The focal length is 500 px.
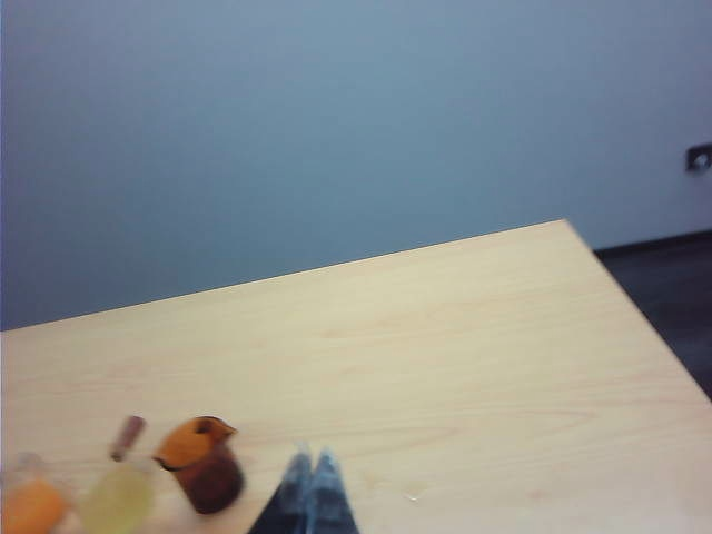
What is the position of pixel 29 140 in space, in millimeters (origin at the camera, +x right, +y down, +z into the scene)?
(-1178, -441, 1795)

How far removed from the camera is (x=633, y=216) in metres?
1.871

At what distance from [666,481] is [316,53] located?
1440 millimetres

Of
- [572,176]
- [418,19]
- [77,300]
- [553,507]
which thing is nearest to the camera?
[553,507]

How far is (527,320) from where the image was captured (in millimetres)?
560

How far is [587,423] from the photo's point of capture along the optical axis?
1.390 ft

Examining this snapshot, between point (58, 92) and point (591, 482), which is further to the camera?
point (58, 92)

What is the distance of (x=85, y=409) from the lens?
2.037 feet

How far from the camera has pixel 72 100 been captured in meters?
1.684

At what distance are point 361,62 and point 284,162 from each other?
15.96 inches

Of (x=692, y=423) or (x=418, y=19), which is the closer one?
(x=692, y=423)

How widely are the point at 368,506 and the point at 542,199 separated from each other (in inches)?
63.32

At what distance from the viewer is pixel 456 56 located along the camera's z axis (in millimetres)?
1545

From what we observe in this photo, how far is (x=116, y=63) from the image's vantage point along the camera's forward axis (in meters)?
1.597

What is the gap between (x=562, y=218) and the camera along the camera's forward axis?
6.102 ft

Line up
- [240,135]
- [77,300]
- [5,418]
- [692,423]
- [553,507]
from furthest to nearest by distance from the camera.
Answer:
[77,300] → [240,135] → [5,418] → [692,423] → [553,507]

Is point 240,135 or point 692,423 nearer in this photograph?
point 692,423

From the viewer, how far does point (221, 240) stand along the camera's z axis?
1.888 meters

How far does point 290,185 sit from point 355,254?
352 mm

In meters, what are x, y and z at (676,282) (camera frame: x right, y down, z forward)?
(1.121, 0.059, 1.813)

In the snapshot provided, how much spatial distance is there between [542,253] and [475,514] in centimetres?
39.8

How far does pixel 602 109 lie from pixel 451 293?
1.343 m

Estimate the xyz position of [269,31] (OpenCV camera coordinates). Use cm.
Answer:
(-27.2, -68.6, 149.1)
